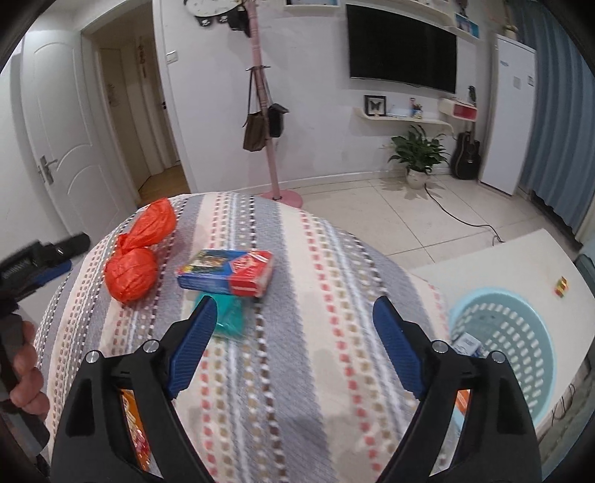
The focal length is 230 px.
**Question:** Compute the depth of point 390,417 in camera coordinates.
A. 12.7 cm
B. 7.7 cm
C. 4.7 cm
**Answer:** A

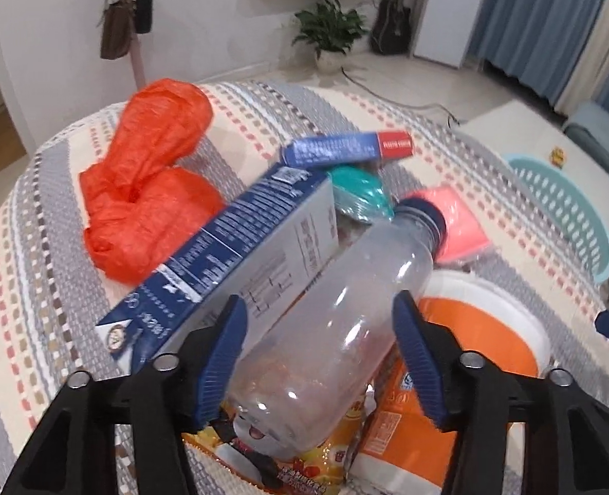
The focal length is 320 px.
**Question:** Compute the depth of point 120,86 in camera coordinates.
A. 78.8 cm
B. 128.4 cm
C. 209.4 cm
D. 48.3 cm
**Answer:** B

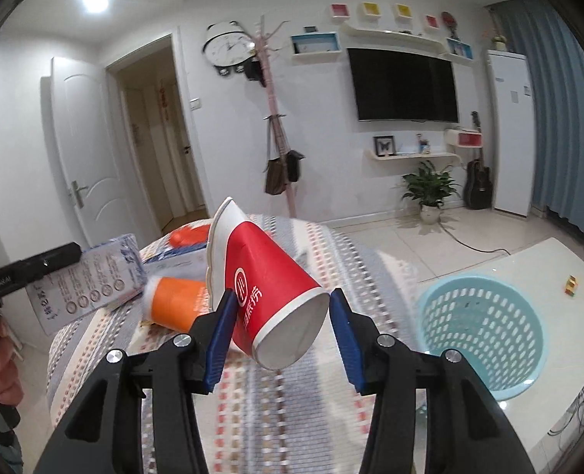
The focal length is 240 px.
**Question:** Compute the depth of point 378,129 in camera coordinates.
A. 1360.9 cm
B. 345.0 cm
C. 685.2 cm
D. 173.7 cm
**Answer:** D

